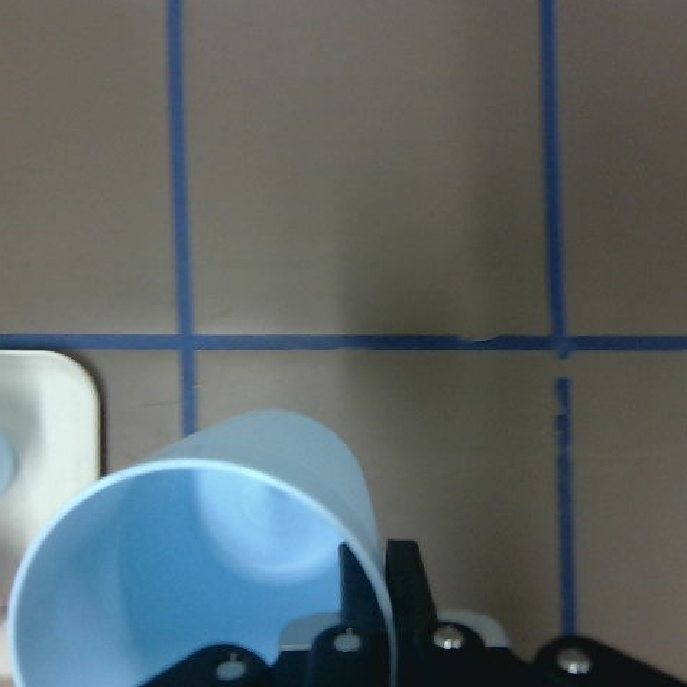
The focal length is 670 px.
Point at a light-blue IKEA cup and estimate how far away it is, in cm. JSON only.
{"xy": [201, 545], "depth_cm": 20.8}
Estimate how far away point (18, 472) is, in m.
0.429
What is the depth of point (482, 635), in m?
0.120
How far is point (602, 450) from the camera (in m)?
0.433
